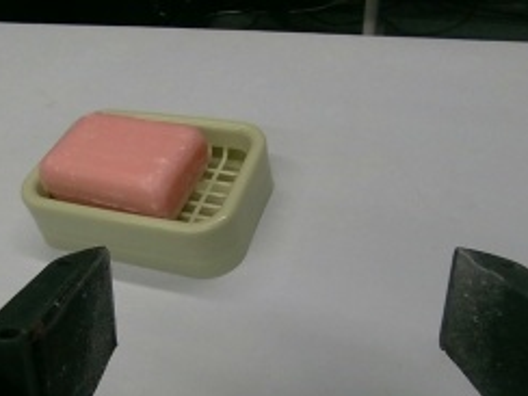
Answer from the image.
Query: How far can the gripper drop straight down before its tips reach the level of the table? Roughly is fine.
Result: about 0.10 metres
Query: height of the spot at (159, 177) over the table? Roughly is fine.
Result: about 0.04 metres
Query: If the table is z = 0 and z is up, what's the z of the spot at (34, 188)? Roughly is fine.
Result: about 0.03 metres
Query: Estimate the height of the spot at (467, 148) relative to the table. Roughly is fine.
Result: about 0.00 metres
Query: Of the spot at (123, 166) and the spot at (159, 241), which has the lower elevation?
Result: the spot at (159, 241)
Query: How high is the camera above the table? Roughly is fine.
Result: about 0.19 metres
